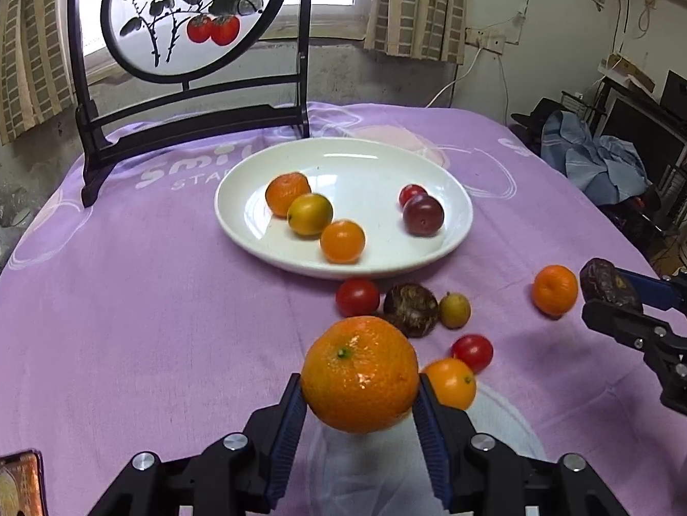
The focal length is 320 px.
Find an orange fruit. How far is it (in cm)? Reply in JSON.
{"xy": [361, 378], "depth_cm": 10.0}
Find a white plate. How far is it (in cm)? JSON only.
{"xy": [361, 176], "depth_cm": 35.9}
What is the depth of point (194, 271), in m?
0.25
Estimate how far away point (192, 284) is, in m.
0.24
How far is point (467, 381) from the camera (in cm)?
17.1
